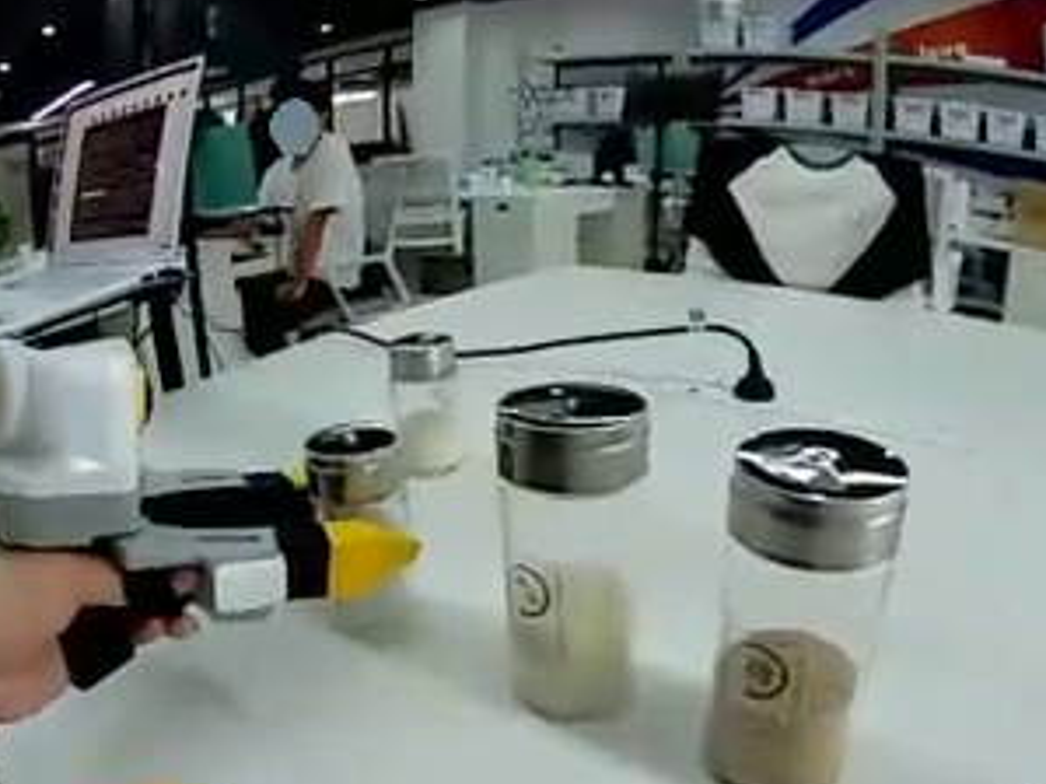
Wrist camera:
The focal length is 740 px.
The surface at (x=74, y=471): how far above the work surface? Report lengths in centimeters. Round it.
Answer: 12
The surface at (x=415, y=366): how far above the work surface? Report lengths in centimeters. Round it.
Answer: 8
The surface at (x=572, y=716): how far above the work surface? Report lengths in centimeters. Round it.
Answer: 0
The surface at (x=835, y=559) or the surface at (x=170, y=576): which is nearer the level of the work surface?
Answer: surface at (x=170, y=576)
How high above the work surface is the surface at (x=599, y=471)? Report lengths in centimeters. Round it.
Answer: 11
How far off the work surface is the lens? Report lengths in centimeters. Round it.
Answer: 21
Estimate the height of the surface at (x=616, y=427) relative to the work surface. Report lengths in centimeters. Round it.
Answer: 12
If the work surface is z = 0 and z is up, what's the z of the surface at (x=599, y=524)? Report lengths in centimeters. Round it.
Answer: 9
